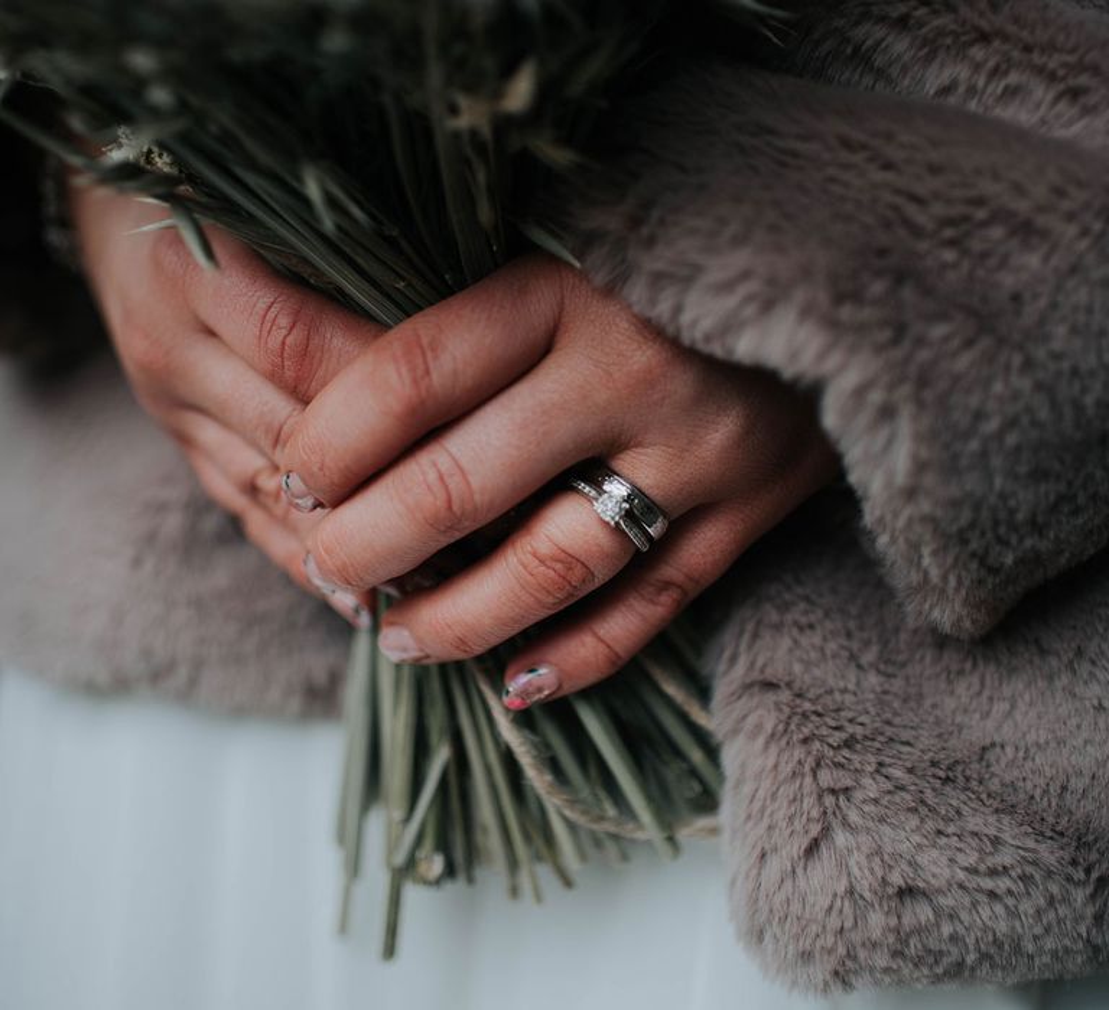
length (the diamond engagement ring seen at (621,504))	1.9 cm.
